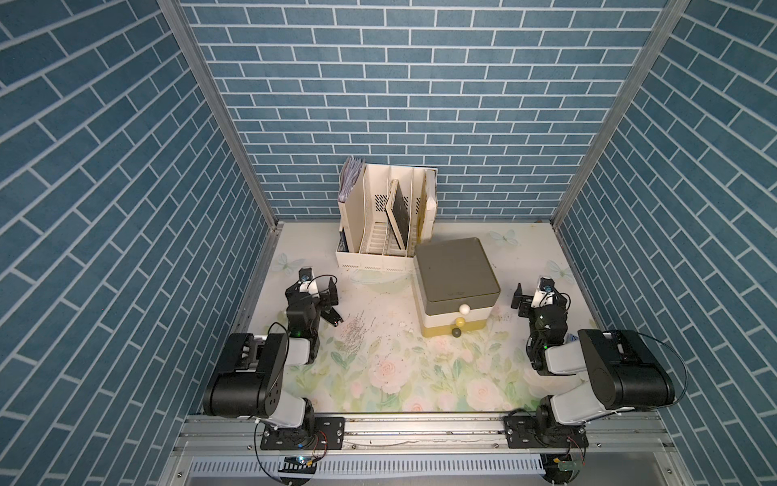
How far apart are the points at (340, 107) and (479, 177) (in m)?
0.543
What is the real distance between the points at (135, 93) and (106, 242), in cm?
31.9
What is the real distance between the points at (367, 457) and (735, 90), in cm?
112.9
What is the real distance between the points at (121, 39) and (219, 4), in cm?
24.0
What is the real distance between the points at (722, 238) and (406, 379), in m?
0.796
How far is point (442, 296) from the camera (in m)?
0.769
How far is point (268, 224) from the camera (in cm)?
124.2
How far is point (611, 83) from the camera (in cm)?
86.1
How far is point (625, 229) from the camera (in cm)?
88.8
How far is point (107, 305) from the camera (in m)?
0.568
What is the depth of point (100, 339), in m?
0.554
